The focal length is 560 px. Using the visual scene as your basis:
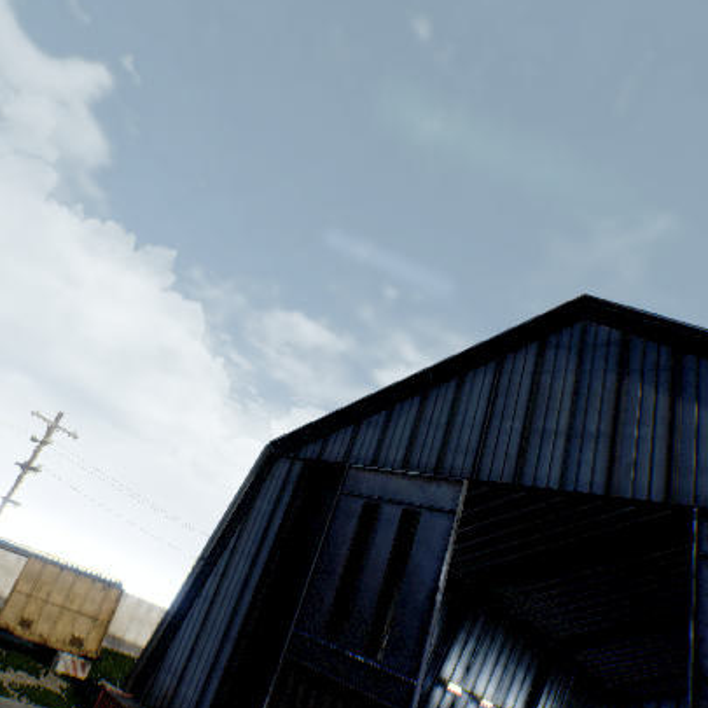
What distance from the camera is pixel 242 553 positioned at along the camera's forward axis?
21117 mm

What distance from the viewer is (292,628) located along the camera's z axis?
17876 millimetres

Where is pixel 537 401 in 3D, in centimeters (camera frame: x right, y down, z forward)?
(541, 138, 1781)

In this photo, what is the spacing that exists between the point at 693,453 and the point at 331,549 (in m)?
10.6

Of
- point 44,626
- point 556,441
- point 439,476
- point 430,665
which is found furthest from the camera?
point 430,665

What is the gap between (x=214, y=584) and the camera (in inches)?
828

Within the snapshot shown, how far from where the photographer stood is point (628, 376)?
16.7 m

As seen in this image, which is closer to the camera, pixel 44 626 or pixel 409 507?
pixel 409 507

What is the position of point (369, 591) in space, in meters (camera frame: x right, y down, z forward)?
(0.33, 6.97, 17.21)

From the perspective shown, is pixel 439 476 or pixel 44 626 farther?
pixel 44 626

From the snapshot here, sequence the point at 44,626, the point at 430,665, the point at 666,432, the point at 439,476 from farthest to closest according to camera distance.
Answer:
the point at 430,665, the point at 44,626, the point at 439,476, the point at 666,432

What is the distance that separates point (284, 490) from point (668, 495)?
12.6m

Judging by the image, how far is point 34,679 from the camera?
23890 mm

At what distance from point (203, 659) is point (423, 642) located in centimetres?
843

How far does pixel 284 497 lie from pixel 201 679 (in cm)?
640

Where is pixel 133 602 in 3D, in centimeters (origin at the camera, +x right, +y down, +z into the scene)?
(-1647, 1826, 4112)

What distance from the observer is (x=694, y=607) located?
12.9 meters

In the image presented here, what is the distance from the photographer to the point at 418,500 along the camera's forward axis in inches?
708

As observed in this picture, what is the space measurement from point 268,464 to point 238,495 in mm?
1696

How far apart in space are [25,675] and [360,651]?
673 inches

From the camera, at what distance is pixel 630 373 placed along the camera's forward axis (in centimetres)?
1671

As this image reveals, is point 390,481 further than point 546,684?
No

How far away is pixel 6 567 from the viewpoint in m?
34.4
